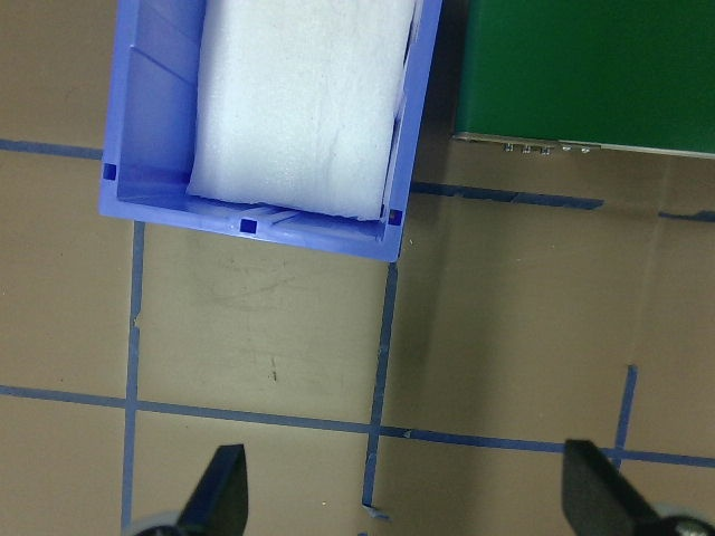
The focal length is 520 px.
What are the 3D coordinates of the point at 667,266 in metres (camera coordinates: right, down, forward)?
(0.282, -0.003, 0.490)

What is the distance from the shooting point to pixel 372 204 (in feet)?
1.450

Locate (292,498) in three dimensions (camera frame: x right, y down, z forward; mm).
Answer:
(-76, 235, 533)

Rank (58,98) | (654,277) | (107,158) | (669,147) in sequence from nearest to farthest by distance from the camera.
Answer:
(107,158) < (669,147) < (58,98) < (654,277)

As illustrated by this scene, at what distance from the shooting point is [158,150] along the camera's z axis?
0.395 metres

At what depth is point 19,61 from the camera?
1.473 ft

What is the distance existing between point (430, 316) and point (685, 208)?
9.96 inches

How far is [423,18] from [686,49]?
0.673 ft

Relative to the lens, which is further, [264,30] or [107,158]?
[264,30]

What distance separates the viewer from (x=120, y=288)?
49.2 cm

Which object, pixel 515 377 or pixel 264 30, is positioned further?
pixel 515 377

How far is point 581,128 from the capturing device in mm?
401

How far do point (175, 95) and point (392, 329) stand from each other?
276 mm

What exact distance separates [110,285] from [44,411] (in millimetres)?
152

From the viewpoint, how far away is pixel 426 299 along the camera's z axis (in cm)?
49.3

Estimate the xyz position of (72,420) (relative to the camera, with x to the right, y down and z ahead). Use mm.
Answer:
(-294, 151, 519)

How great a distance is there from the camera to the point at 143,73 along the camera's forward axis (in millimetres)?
362

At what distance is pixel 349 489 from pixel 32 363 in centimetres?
33.6

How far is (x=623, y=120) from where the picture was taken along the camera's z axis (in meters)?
0.399

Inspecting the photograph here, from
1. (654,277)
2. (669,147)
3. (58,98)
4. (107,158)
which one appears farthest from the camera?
(654,277)

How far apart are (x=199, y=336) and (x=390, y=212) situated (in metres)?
0.252

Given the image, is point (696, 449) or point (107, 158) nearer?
point (107, 158)

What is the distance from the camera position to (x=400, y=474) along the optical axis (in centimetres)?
52.7
